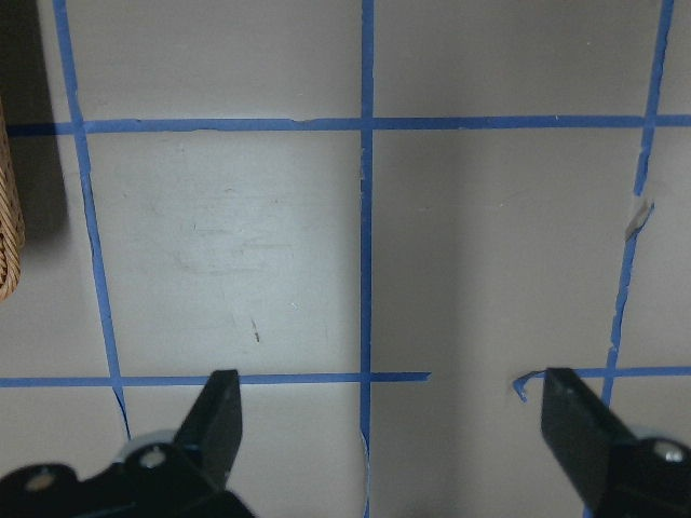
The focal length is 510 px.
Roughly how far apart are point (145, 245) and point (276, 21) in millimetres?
218

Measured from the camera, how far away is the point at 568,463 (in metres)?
0.127

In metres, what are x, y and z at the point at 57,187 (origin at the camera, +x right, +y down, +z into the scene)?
(-0.250, -0.059, 0.425)

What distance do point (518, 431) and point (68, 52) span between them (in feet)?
1.729

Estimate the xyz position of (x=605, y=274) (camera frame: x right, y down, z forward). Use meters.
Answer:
(0.228, 0.016, 0.460)

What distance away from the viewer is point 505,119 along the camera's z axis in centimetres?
41.8

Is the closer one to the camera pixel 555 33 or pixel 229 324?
pixel 555 33

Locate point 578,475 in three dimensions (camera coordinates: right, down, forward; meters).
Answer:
(0.054, 0.053, 0.121)

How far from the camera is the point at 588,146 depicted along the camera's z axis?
0.426m

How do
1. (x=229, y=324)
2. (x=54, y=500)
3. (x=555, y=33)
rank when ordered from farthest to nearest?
(x=229, y=324), (x=555, y=33), (x=54, y=500)

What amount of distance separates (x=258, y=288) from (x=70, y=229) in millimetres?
169

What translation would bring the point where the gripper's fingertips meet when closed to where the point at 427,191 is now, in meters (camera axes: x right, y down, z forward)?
(0.051, -0.095, 0.275)

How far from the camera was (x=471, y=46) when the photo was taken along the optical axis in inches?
15.78

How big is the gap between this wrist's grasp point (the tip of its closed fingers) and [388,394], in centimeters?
34.7

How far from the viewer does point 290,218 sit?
1.438 ft

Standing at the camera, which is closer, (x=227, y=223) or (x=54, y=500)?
(x=54, y=500)

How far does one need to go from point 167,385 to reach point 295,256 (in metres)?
0.180

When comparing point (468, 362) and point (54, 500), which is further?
point (468, 362)

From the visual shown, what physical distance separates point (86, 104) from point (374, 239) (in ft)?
0.852

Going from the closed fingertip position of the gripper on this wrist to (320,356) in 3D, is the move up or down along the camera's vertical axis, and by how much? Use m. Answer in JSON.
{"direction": "down", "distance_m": 0.056}

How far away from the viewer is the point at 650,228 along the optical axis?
44.8 cm

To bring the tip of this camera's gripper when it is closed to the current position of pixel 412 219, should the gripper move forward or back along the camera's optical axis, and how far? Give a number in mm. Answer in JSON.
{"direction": "forward", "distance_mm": 282}

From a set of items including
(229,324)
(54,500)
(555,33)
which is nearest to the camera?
(54,500)

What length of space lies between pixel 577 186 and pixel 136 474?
42.6cm

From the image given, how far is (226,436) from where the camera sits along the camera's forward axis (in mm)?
130

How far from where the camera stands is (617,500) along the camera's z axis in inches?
3.18

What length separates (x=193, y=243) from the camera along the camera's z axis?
1.453 ft
